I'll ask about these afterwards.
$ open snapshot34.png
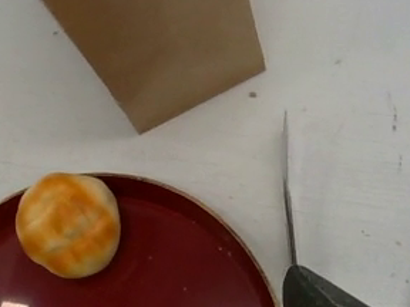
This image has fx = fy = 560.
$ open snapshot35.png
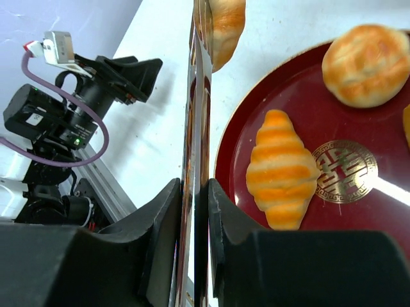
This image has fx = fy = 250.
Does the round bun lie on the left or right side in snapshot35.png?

right

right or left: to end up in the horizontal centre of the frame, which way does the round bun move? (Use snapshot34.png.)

right

